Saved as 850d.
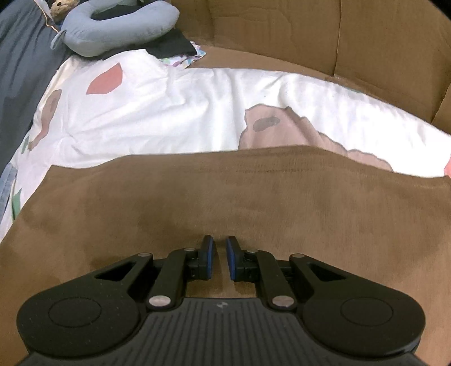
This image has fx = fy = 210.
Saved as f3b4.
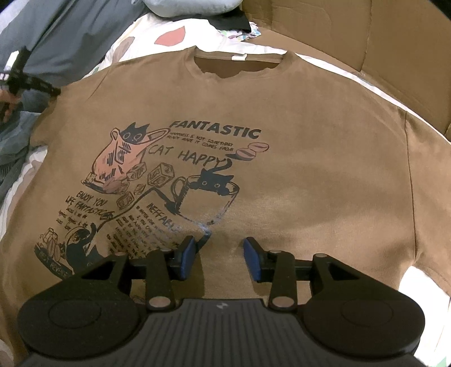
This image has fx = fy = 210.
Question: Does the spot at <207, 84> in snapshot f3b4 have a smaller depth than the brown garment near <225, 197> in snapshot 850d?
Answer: no

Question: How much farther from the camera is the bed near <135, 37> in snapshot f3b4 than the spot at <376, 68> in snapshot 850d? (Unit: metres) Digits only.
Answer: 0.172

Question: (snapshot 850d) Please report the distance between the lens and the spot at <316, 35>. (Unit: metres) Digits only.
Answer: 0.267

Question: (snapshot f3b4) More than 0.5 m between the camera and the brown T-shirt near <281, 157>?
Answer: no

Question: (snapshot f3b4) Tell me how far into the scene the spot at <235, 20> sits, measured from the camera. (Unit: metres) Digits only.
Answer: 0.405

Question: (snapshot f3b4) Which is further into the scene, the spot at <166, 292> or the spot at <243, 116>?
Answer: spot at <243, 116>

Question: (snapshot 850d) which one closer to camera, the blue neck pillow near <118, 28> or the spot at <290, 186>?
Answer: spot at <290, 186>

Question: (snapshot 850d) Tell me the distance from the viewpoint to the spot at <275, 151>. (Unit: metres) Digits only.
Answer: 0.189

